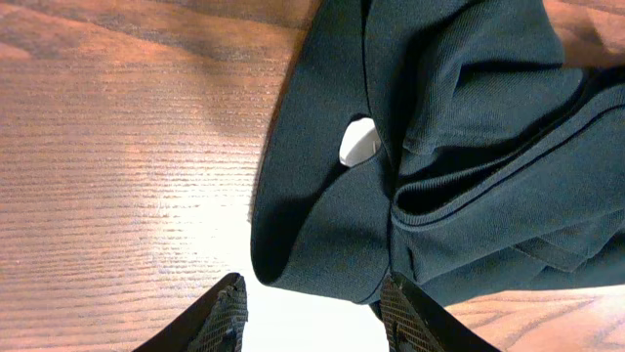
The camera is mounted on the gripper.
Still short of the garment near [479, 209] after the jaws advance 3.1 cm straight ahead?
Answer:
Yes.
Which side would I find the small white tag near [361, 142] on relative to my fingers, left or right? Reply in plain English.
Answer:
With respect to the fingers, the small white tag near [361, 142] is located on the right.
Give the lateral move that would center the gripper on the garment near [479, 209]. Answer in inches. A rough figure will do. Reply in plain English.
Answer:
Lining my fingers up with the garment near [479, 209] takes a sideways move of 3 in to the right.
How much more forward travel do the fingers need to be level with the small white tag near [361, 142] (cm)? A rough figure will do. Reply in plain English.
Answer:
For the fingertips to be even with the small white tag near [361, 142], the arm must advance 9 cm.
